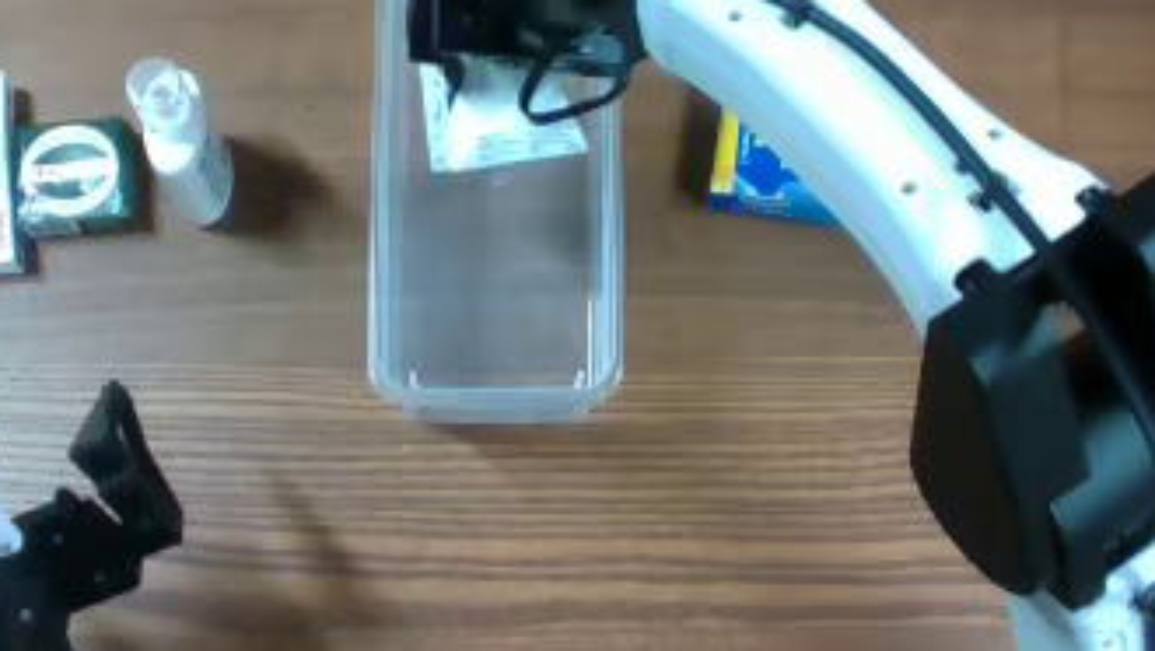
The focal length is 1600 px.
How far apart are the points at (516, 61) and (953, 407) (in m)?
0.339
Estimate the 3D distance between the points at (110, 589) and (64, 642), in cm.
4.4
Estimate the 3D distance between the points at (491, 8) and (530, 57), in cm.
3.1
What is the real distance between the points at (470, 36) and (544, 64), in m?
0.043
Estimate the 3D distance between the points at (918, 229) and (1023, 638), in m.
0.206
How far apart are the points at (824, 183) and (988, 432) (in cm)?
11.2
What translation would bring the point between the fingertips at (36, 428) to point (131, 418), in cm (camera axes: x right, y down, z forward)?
5.2, -0.7, -1.9
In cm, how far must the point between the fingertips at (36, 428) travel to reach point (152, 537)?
9.9
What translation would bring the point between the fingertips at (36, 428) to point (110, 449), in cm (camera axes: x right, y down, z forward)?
5.8, 0.0, -8.4
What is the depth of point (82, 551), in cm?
71.4
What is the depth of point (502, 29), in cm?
76.2
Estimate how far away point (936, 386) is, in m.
0.497
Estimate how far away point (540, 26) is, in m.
0.730
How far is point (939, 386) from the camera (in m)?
0.494
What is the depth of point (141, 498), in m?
0.726
